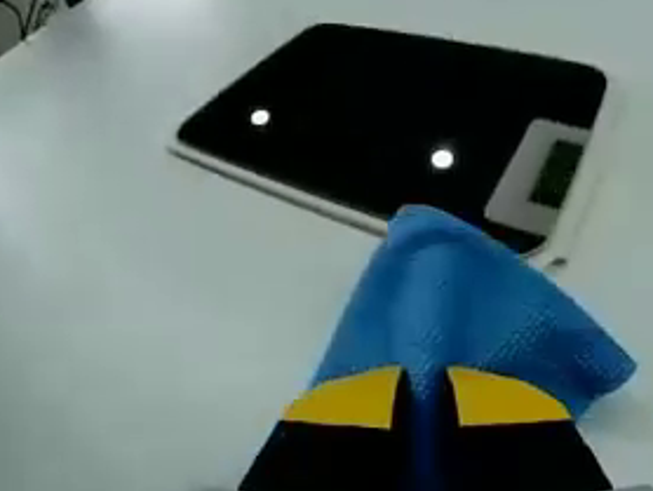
what depth is the spot at column 640, row 113 at
Give it in cm. Reply in plain English.
Answer: From where the picture was taken, the spot at column 640, row 113 is about 22.5 cm away.
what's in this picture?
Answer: A gripper with black and yellow fingers holds a blue cloth next to a flat, glossy black panel with a pale edge on a white surface.
Order the spot at column 311, row 261 and the spot at column 644, row 377 by distance to the camera: which is closest? Reply in plain English.
Answer: Weighing the spot at column 311, row 261 against the spot at column 644, row 377 for camera distance, the nearer is the spot at column 644, row 377.
Which is more close to camera, the spot at column 532, row 400 or the counter at pixel column 88, row 254? Reply in plain English.
Answer: Between the spot at column 532, row 400 and the counter at pixel column 88, row 254, the one closer to the camera is the spot at column 532, row 400.
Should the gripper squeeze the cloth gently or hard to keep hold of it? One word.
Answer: Gently
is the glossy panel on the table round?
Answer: No, it's four-sided.
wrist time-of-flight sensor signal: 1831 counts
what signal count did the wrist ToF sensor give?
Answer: The wrist ToF sensor gave 1831 counts.
